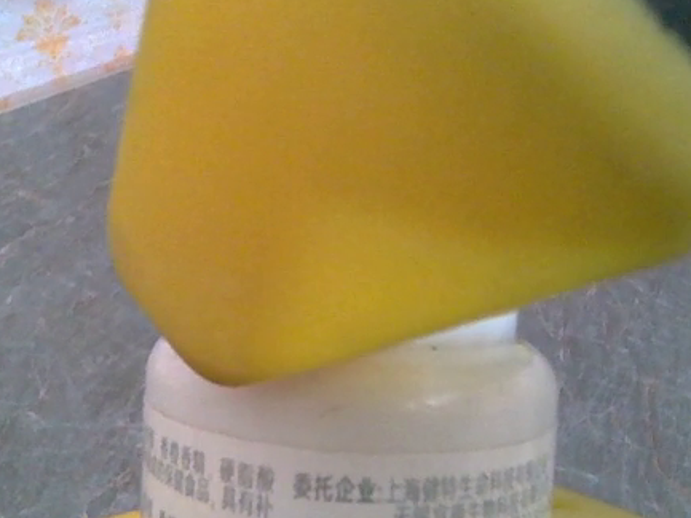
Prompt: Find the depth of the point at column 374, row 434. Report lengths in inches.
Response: 2.1 inches

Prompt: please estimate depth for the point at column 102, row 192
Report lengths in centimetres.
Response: 43.0 centimetres

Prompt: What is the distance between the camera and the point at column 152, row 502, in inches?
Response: 2.4 inches

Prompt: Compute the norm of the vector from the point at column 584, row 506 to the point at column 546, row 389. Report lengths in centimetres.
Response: 2.3 centimetres

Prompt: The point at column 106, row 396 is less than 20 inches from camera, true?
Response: yes

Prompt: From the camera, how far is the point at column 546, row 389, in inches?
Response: 2.5 inches

